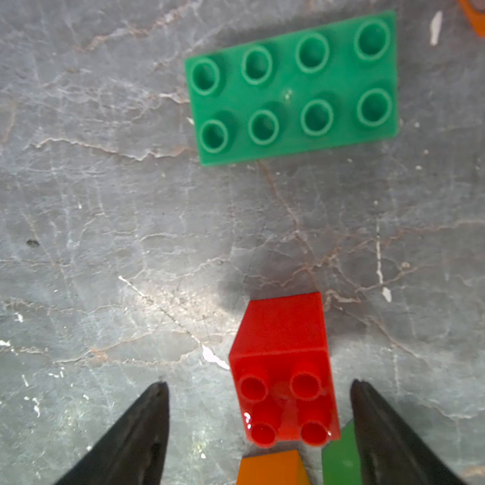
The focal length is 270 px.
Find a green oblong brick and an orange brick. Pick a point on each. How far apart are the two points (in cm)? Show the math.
Green oblong brick: pixel (294, 87), depth: about 8.3 cm
Orange brick: pixel (271, 467), depth: about 13.4 cm
Offset across the image: about 14.8 cm
Depth offset = 13.4 - 8.3 = 5.1 cm
Distance = sqrt(offset across the image^2 + depth offset^2) = sqrt(14.8^2 + 5.1^2) = 15.7 cm
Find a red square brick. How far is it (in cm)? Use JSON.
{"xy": [281, 336], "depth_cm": 9.4}
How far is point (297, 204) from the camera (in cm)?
11.0
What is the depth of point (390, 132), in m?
0.083
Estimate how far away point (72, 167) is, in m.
0.122
